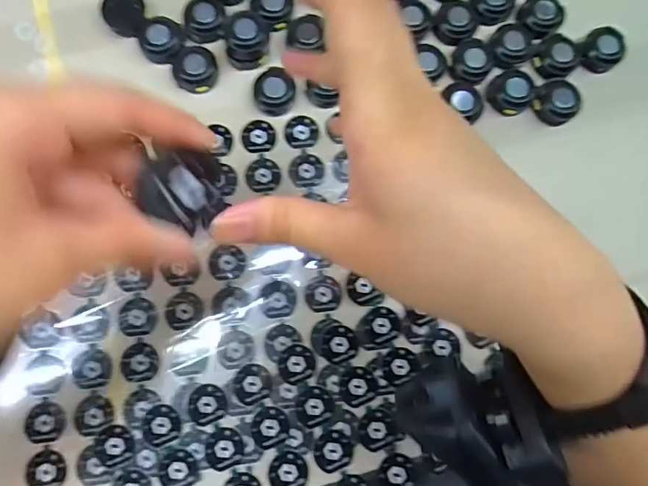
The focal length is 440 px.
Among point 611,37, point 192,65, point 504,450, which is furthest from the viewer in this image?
point 611,37

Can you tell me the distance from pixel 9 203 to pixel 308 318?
7.58 inches

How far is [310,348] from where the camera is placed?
0.272 meters

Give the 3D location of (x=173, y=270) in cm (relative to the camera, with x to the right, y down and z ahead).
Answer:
(-9.6, 1.8, 27.3)

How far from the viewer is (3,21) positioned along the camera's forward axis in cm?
29.3

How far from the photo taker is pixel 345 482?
10.23 inches

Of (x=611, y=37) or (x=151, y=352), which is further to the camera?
(x=611, y=37)

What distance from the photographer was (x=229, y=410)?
26.0 cm

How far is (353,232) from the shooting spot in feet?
0.431

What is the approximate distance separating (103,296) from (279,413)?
0.131 meters

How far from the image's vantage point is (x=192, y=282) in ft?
0.895

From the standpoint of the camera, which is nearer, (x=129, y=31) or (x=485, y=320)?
(x=485, y=320)

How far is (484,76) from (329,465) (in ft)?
0.900

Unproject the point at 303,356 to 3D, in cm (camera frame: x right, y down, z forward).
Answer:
(-1.3, 7.0, 27.0)

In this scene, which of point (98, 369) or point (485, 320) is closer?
point (485, 320)

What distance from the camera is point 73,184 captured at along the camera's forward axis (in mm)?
133

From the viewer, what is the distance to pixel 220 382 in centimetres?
26.2

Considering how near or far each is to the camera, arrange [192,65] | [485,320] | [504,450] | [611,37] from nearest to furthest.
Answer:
[485,320] < [504,450] < [192,65] < [611,37]

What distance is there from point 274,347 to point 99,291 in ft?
0.379

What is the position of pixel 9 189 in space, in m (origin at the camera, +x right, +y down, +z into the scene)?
(-0.076, -0.013, 0.102)

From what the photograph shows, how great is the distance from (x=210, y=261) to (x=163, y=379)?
0.077 m

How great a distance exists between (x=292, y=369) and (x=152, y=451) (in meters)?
0.094

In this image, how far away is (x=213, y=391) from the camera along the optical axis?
0.261 metres
